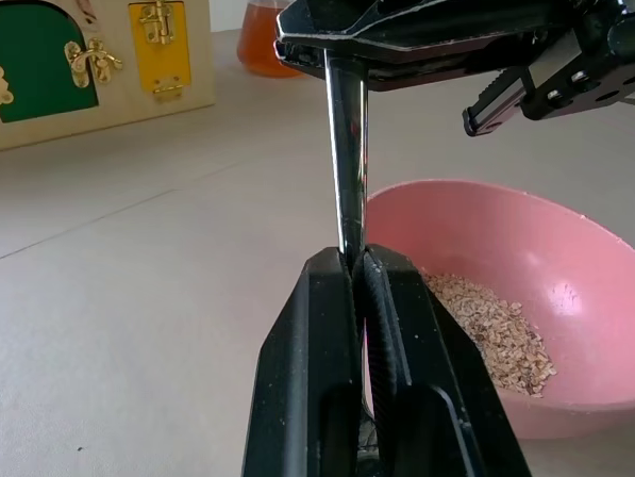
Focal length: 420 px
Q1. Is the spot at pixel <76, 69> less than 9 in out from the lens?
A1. Nope

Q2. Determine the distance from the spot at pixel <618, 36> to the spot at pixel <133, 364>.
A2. 7.7 in

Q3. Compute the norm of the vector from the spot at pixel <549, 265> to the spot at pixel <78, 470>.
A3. 9.1 in

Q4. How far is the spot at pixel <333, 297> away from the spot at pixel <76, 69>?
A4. 13.5 in

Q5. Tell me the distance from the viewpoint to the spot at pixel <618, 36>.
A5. 3.6 in

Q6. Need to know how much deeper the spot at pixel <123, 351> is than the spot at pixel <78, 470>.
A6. 1.5 in

